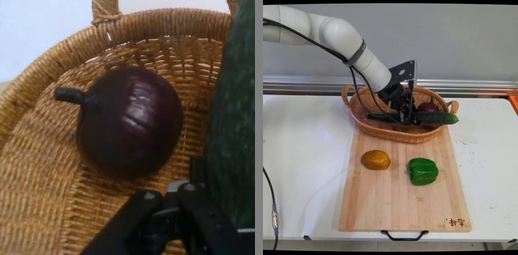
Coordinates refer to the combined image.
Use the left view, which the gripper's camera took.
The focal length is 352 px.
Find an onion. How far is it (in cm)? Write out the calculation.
Position in the image: (128, 121)
Endpoints: (76, 140), (181, 105)
Apparent size = sqrt((181 - 76)^2 + (140 - 105)^2) = 111 px
Real size ≈ 7.4 cm
Distance = focal length * real size / apparent size = 352 * 7.4 / 111 = 23.5 cm
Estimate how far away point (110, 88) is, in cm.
22.6
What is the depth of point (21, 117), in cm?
25.5
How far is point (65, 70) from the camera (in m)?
0.257
